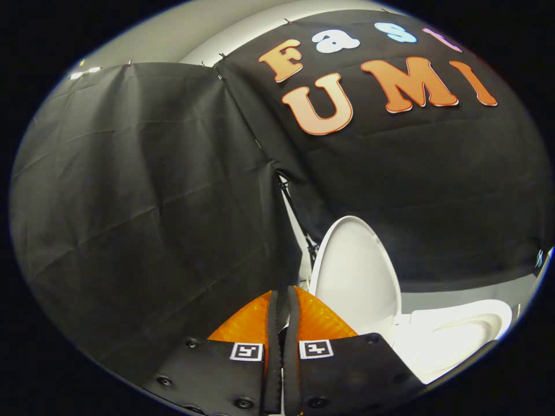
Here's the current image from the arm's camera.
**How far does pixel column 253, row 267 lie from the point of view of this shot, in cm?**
About 86.1cm

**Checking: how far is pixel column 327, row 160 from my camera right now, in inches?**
About 36.4in

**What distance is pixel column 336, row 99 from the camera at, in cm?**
About 72.4cm

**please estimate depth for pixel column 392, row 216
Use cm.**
About 82.6cm

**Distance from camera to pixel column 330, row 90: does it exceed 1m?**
No

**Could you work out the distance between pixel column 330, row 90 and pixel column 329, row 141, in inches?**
About 12.0in

